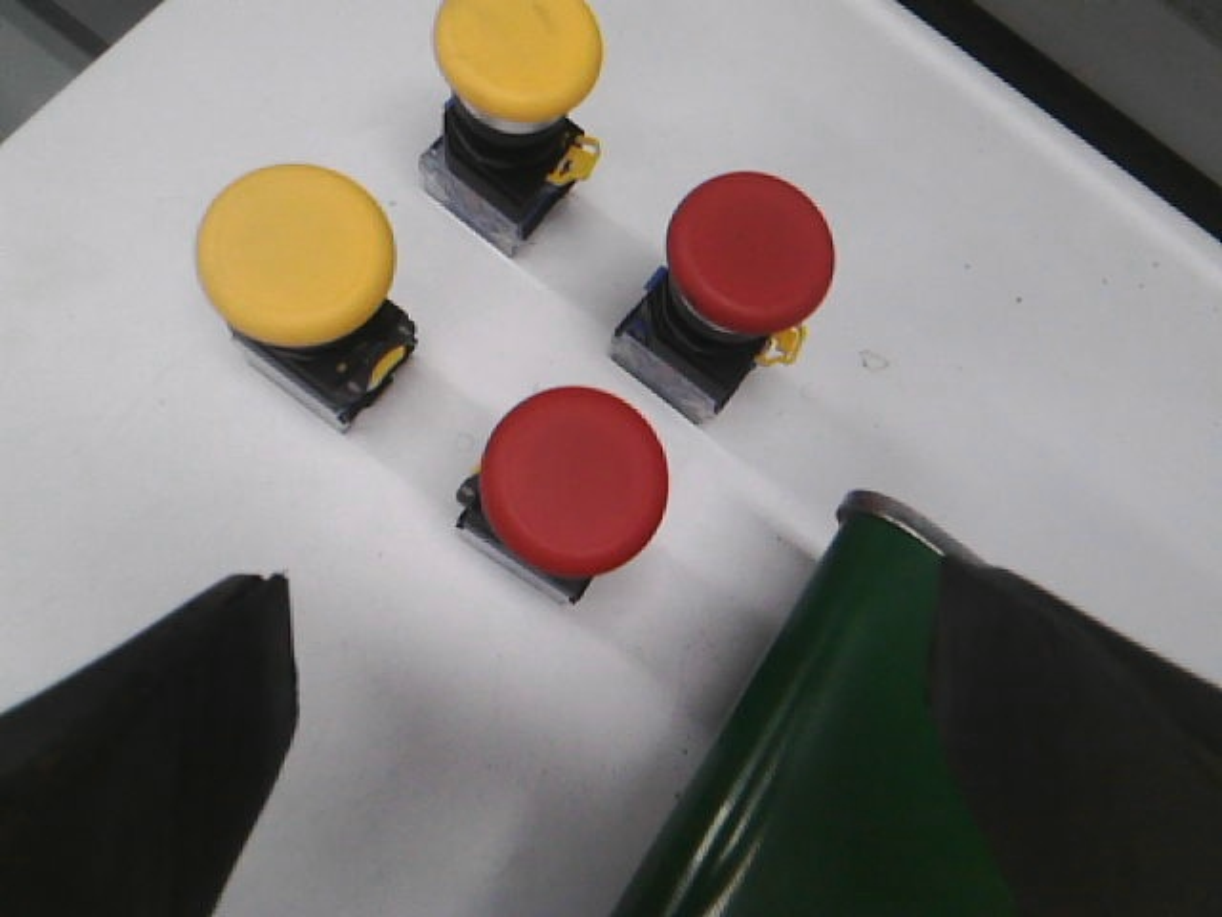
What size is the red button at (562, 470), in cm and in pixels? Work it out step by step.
True span ≈ 3.8 cm
Edge pixels: (507, 415), (641, 548)
Apparent span = √((641 − 507)² + (548 − 415)²) = 189 px
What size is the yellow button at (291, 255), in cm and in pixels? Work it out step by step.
True span ≈ 3.7 cm
Edge pixels: (197, 255), (394, 255)
Apparent span = 394 − 197 = 197 px
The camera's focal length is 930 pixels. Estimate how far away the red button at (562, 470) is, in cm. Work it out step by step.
Distance = focal length × true span ÷ apparent span = 930 × 3.8 ÷ 189 = 18.7 cm
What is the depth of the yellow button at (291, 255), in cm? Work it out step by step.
Distance = focal length × true span ÷ apparent span = 930 × 3.7 ÷ 197 = 17.5 cm
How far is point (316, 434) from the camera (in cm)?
25.2
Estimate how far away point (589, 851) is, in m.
0.237
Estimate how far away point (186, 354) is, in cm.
25.1
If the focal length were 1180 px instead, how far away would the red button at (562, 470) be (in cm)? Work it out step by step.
Distance = focal length × true span ÷ apparent span = 1180 × 3.8 ÷ 189 = 23.7 cm
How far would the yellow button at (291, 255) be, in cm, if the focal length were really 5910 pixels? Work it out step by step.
Distance = focal length × true span ÷ apparent span = 5910 × 3.7 ÷ 197 = 111.0 cm
